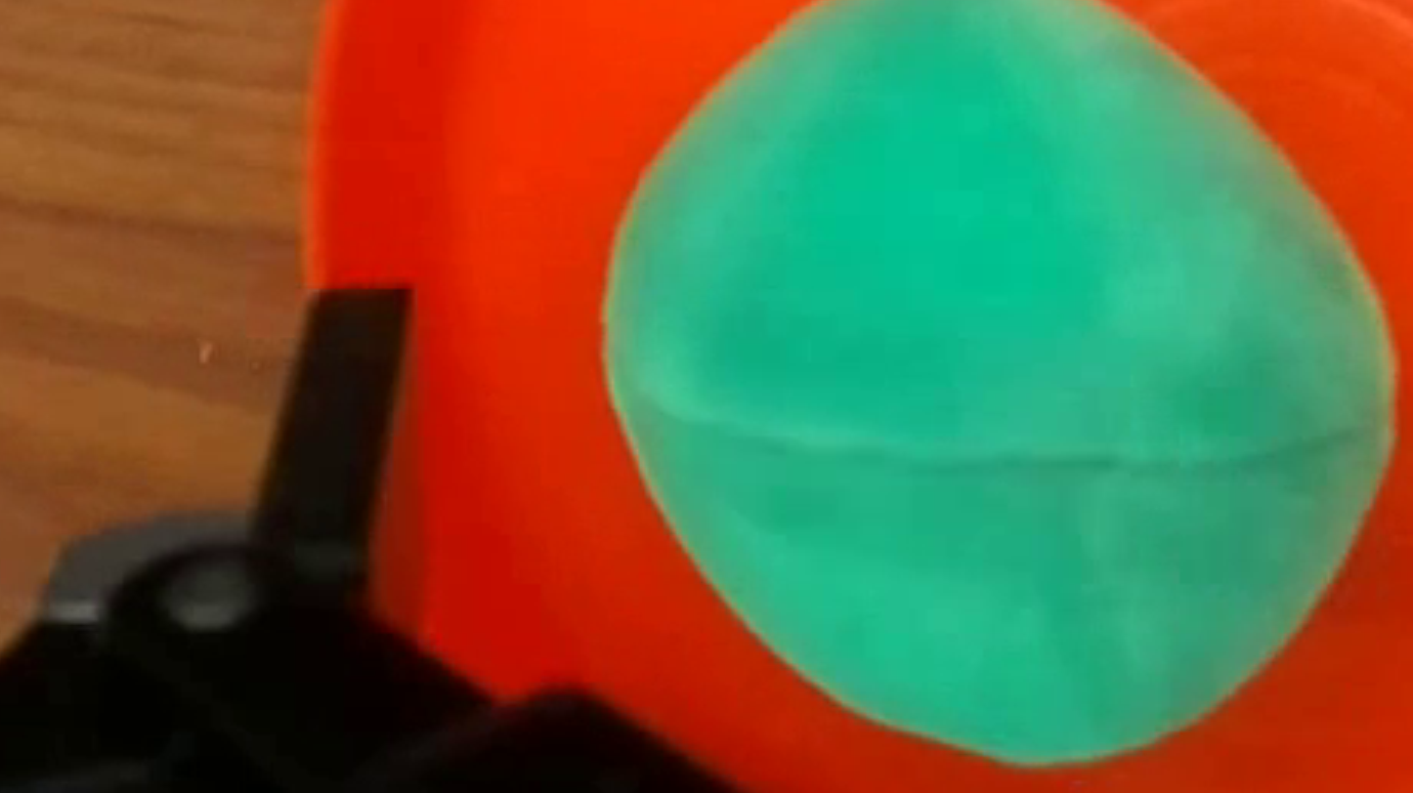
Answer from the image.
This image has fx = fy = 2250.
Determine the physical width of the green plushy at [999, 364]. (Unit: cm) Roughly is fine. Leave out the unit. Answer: 7
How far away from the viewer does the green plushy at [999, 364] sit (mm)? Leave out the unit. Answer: 174
